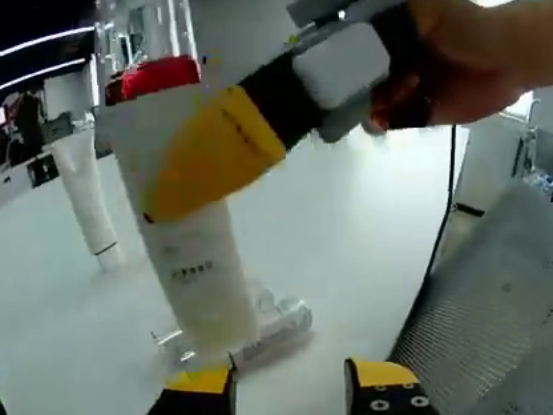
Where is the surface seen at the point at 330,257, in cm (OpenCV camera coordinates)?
(6.8, 6.2, 34.5)

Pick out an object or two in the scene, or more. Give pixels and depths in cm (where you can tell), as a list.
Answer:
- tall white bottle [193, 254]: 10.0 cm
- white tube [87, 194]: 28.8 cm
- white table [60, 314]: 25.2 cm
- grey mesh chair [525, 327]

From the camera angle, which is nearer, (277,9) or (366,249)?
(366,249)

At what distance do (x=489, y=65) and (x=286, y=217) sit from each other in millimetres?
366

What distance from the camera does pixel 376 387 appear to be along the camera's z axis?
79mm

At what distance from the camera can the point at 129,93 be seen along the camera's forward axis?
0.081m

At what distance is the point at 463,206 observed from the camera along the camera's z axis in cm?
190.9

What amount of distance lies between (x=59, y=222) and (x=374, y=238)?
0.626 meters

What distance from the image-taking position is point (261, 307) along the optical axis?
23.9cm

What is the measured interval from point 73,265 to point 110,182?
0.384 m

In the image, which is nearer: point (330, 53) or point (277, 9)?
point (330, 53)

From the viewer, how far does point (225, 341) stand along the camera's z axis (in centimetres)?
11.7

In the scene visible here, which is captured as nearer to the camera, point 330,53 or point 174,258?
point 330,53

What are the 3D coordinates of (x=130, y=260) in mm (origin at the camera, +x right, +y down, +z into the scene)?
(-206, 69, 354)

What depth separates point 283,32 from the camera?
2.428 m

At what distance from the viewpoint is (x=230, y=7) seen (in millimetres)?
2623

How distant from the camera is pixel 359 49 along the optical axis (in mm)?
79

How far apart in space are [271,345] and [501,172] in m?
2.251
